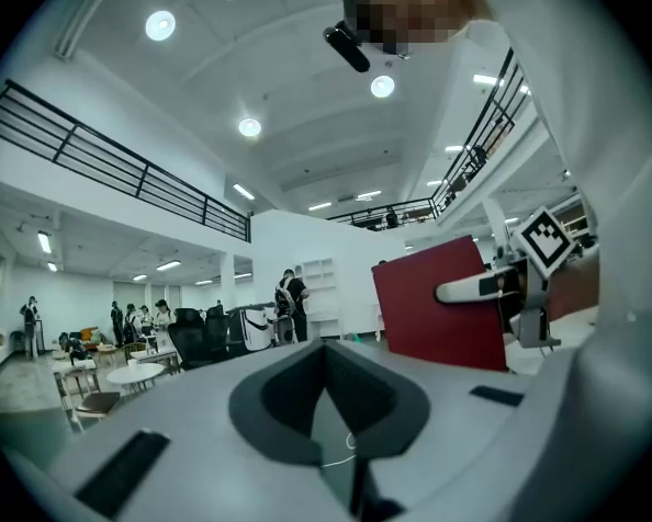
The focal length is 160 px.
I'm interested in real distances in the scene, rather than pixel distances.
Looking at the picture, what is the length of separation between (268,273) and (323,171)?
490.1 cm

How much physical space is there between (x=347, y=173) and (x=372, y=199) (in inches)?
105.86

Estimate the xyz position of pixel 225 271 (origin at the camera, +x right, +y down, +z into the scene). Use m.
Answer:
(-2.326, 0.241, 3.492)

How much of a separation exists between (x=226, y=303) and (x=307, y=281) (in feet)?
6.32

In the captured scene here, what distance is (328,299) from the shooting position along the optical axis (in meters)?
3.60

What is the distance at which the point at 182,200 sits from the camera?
8.300ft

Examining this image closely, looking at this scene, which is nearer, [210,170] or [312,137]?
[210,170]

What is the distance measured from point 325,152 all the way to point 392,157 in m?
2.93

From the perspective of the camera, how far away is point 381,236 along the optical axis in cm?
378.3

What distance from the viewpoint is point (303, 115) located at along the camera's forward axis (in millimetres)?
4010

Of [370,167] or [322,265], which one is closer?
[322,265]

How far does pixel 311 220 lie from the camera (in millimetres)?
4164

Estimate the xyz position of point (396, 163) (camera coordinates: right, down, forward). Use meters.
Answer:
(3.181, -4.379, 6.500)

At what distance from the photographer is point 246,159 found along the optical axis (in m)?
4.67

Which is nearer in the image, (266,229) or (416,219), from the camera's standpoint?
(266,229)

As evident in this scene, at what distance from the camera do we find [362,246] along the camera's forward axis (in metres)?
3.79

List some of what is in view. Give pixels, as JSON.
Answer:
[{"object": "red book", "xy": [442, 303]}]

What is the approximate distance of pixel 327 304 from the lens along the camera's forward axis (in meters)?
3.58
